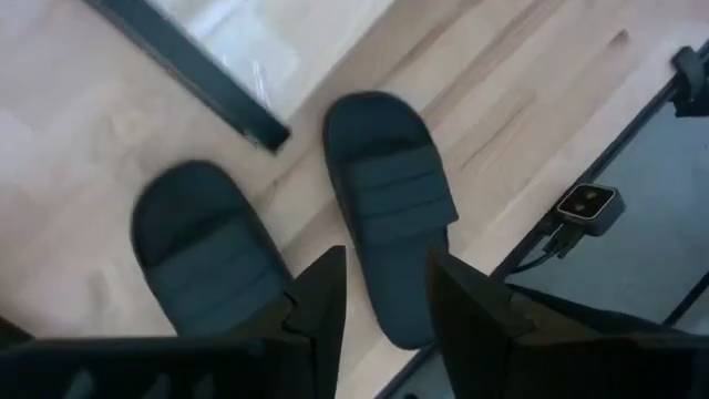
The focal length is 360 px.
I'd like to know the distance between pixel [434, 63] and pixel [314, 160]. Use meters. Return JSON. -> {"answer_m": 0.144}
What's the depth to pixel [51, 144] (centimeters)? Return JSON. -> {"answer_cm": 25.5}
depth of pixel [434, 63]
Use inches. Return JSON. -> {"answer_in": 13.0}
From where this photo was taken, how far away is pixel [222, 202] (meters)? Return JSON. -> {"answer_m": 0.276}
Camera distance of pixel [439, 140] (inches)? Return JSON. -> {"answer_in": 13.6}
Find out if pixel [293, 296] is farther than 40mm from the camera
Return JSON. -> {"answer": true}
